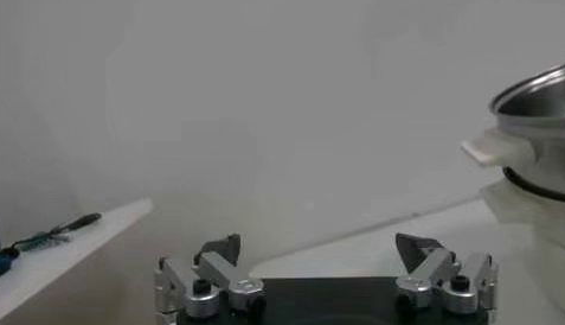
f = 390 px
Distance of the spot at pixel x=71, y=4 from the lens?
73.9 centimetres.
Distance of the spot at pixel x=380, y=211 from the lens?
74.2 centimetres.
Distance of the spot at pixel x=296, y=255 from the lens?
75.8 centimetres.
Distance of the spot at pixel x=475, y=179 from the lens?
70.0 centimetres.
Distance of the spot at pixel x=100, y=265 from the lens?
86.7 centimetres.
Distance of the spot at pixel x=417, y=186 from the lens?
72.0 centimetres.
